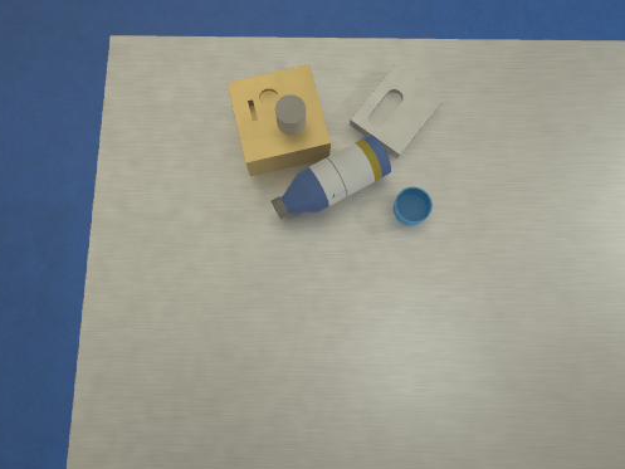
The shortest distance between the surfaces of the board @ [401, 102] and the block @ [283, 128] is 0.04 m.
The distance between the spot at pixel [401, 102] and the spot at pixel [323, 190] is 0.19 m.
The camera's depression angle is 78 degrees.
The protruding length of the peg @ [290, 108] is 0.04 m.
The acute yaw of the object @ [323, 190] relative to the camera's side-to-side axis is 29 degrees.
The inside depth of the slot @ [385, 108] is 0.01 m.
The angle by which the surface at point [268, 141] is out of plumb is 90 degrees.
